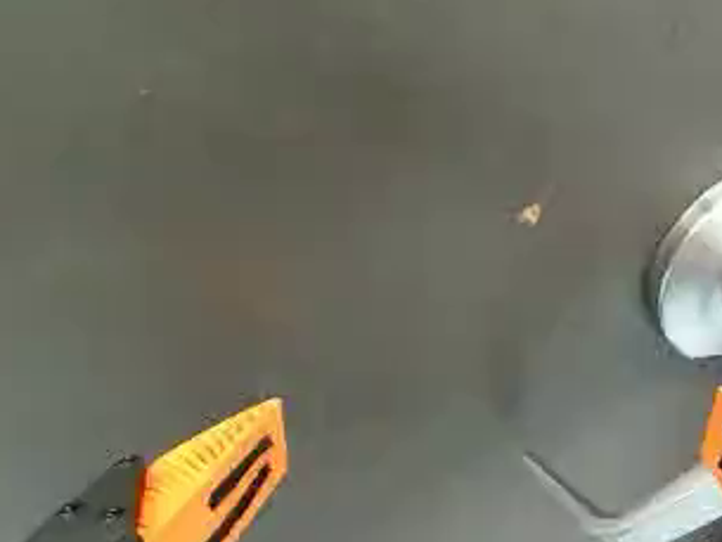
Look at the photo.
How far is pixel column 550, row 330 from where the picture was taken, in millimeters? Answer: approx. 201 mm
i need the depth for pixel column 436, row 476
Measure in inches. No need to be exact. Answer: approx. 9 in
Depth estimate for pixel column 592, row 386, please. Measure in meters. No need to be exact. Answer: approx. 0.22 m
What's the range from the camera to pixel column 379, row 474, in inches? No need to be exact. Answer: approx. 9 in
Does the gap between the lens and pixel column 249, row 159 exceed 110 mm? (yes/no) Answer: yes
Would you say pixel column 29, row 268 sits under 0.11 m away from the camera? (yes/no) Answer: no
